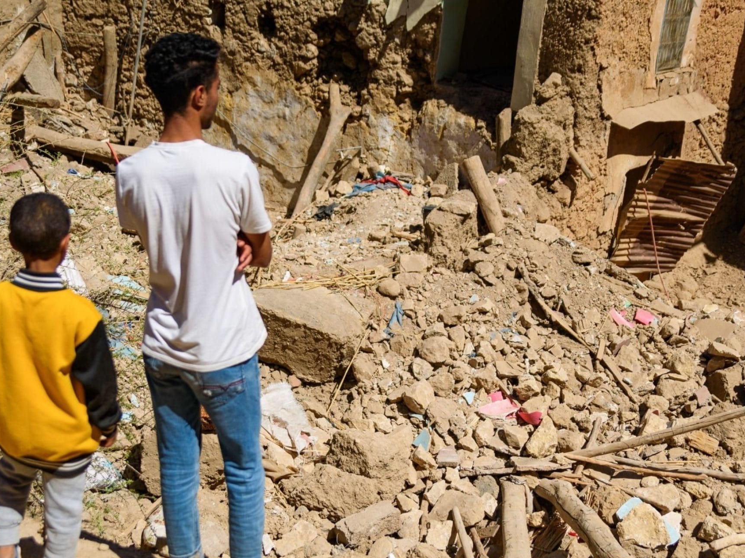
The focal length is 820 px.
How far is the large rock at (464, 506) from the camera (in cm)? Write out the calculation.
Opposite edges: (435, 504), (484, 513)
Actual size ≈ 29.2 cm
Size in the image = sqrt((484 - 435)^2 + (513 - 504)^2) = 50 px
Depth = focal length * actual size / size in the image = 820 * 29.2 / 50 = 478.9 cm
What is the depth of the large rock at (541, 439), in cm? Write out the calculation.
Opposite edges: (551, 419), (527, 454)
Actual size ≈ 27.8 cm
Size in the image = sqrt((551 - 527)^2 + (454 - 419)^2) = 42 px
Depth = focal length * actual size / size in the image = 820 * 27.8 / 42 = 542.8 cm
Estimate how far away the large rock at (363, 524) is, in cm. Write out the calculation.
Opposite edges: (337, 537), (400, 512)
Actual size ≈ 37.4 cm
Size in the image = sqrt((400 - 337)^2 + (537 - 512)^2) = 68 px
Depth = focal length * actual size / size in the image = 820 * 37.4 / 68 = 451.0 cm
